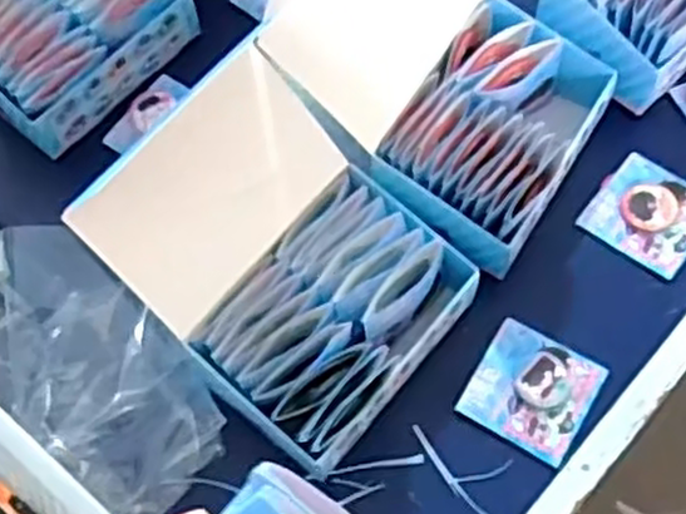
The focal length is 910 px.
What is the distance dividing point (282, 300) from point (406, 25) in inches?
7.55

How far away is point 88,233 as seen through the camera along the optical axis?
463 mm

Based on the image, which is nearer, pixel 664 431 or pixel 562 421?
pixel 562 421

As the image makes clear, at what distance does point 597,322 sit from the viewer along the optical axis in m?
0.57

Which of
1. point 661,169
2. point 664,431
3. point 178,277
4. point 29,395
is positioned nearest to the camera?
point 178,277

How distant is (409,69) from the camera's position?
1.862 feet

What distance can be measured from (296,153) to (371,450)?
18.0cm

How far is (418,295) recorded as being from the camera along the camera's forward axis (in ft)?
1.74

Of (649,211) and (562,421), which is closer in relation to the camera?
(562,421)

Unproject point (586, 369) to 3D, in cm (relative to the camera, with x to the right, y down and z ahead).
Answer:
(14.6, 6.7, 55.3)

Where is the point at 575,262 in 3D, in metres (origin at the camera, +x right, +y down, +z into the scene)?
(0.148, 0.004, 0.589)

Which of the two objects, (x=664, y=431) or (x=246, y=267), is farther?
(x=664, y=431)

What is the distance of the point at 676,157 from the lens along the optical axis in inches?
24.49

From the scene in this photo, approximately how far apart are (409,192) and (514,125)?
0.08 meters

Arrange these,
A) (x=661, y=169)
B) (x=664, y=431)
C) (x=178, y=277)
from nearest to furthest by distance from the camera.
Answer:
(x=178, y=277)
(x=661, y=169)
(x=664, y=431)

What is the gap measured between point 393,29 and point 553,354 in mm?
221

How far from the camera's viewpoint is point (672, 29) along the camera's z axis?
583 mm

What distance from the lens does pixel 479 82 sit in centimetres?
57.2

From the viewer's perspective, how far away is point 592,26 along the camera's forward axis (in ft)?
1.98

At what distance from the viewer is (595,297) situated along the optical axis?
57.8cm

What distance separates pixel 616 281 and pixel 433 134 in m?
0.15

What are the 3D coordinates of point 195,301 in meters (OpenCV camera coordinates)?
(-0.081, 0.024, 0.498)

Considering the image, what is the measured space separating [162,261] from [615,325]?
280 mm
